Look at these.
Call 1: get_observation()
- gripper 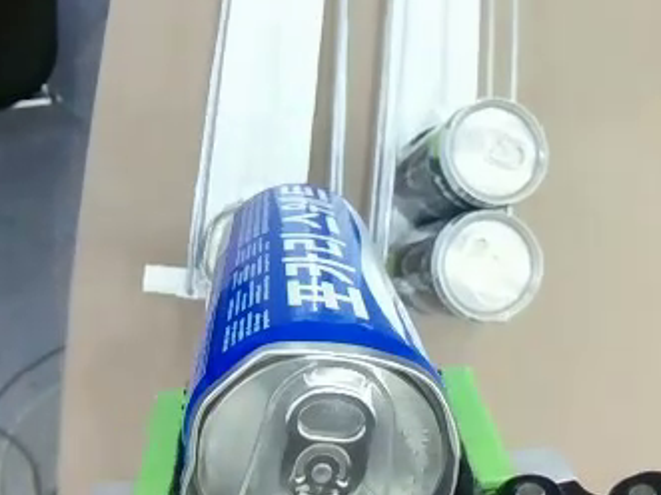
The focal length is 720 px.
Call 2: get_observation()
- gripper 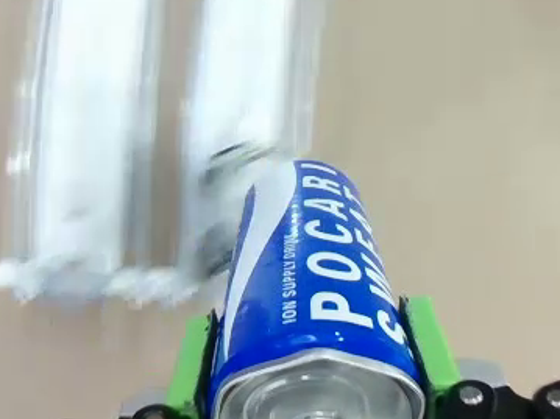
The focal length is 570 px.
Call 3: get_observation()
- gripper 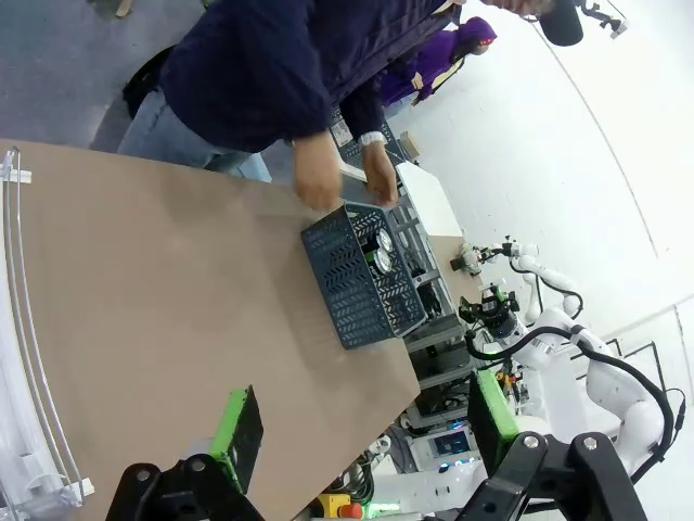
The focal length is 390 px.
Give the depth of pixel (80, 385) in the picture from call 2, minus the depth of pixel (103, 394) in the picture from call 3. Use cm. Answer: 7 cm
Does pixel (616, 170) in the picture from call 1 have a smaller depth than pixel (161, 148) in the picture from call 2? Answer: no
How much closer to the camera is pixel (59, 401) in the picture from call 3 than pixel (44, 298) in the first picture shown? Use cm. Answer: 100 cm
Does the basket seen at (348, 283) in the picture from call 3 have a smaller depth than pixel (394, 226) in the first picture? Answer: no
